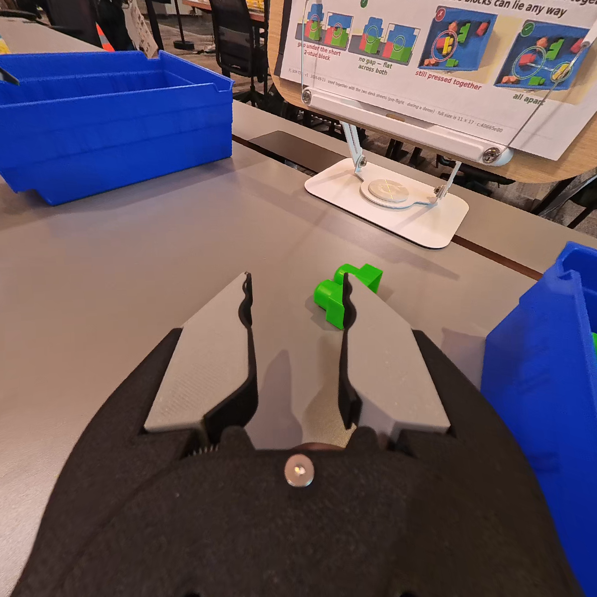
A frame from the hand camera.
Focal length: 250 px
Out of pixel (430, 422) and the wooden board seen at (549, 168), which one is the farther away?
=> the wooden board seen at (549, 168)
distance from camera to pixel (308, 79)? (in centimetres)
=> 27.1 cm
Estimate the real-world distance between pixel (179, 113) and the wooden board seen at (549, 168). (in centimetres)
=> 41.1 cm
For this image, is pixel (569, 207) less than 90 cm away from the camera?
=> no
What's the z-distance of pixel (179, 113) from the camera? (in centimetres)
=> 33.2 cm
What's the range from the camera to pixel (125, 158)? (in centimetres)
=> 32.4 cm
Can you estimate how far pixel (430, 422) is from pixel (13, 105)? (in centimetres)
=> 40.3 cm
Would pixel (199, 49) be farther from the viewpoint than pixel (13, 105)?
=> yes
